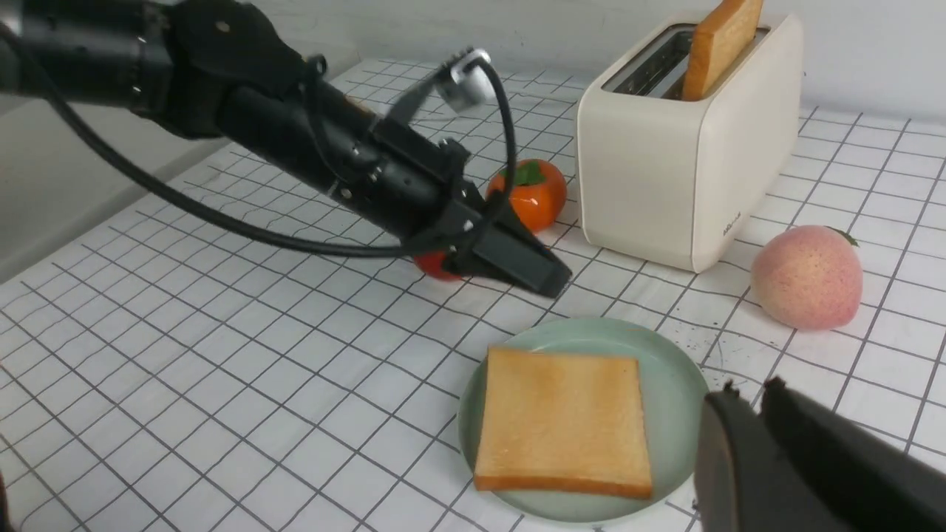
estimated depth of the toast at (563, 440): 447 mm.
the toast at (563, 440) width (real): 112 mm.
camera depth of the orange persimmon at (540, 193): 668 mm.
